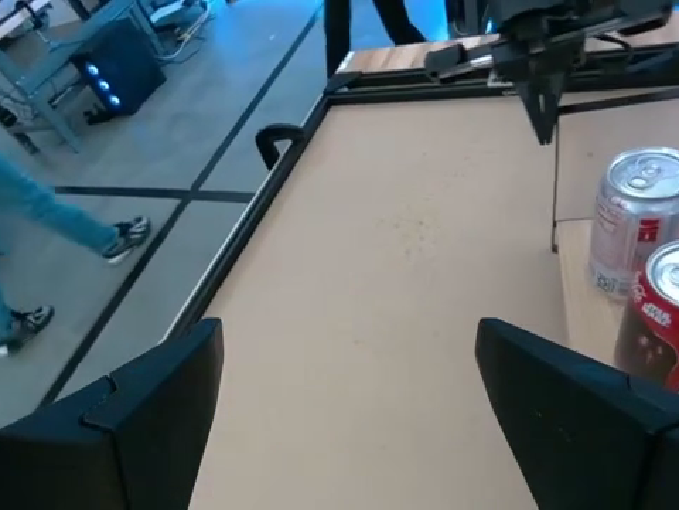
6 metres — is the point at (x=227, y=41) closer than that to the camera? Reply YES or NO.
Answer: YES
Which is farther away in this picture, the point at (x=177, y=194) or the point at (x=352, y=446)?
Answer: point at (x=177, y=194)
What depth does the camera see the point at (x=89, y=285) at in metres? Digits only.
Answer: 2.065
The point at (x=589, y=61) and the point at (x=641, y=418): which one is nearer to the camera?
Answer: point at (x=641, y=418)
